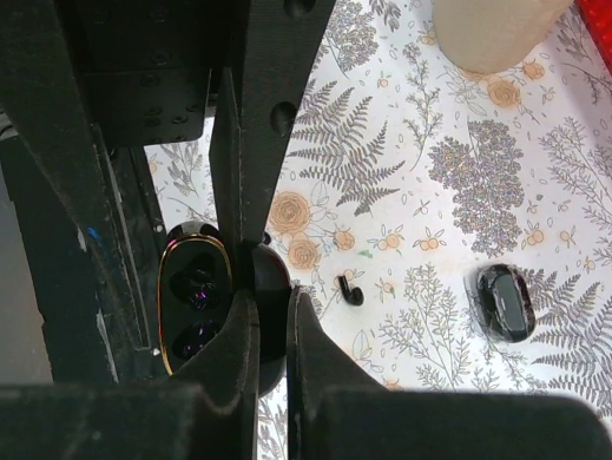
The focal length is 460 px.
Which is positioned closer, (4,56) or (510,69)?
(4,56)

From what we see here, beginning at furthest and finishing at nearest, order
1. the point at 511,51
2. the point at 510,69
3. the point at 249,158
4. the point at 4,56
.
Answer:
the point at 510,69 → the point at 511,51 → the point at 249,158 → the point at 4,56

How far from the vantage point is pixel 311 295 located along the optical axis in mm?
417

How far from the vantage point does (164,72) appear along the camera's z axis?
142 mm

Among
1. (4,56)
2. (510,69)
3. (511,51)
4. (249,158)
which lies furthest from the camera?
(510,69)

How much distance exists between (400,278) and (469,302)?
6.5 centimetres

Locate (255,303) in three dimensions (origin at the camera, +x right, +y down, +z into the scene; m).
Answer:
(-0.014, 0.021, 0.131)

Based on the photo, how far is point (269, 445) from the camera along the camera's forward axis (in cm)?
9.4

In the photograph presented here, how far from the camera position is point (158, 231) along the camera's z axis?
42.8 centimetres

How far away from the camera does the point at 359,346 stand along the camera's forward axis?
409 millimetres

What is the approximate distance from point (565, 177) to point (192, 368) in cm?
45.2

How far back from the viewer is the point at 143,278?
0.42 meters

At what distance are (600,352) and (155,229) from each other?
1.356ft

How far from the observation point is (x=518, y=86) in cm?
46.1

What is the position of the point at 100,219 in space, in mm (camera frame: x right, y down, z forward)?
(-59, -3, 129)

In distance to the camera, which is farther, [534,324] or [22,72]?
[534,324]

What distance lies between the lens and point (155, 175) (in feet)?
1.43

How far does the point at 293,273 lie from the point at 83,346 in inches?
7.91

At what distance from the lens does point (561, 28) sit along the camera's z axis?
0.47 meters

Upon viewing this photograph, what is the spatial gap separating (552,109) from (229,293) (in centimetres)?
42.6

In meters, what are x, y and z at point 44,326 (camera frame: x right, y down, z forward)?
(-0.239, 0.088, 0.407)

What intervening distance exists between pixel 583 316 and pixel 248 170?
15.55 inches

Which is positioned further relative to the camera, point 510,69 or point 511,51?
point 510,69
